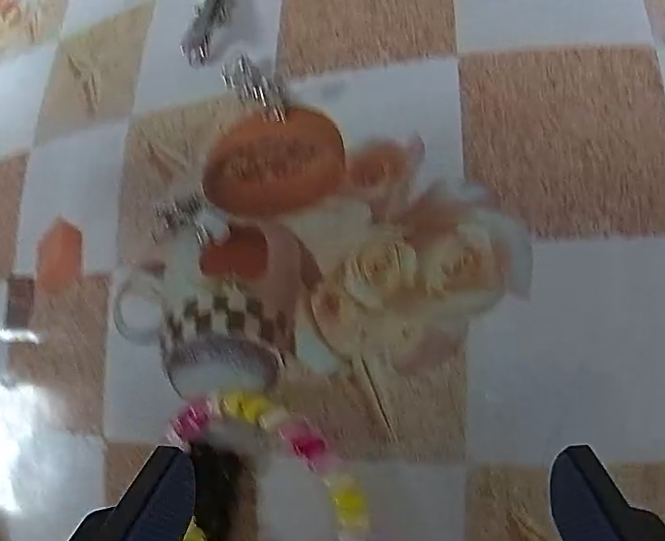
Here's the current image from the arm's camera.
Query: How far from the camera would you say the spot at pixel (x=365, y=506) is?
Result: 15.8 centimetres
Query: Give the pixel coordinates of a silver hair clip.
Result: (x=215, y=1)
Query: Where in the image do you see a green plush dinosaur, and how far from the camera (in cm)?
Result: I don't see the green plush dinosaur anywhere in the frame.
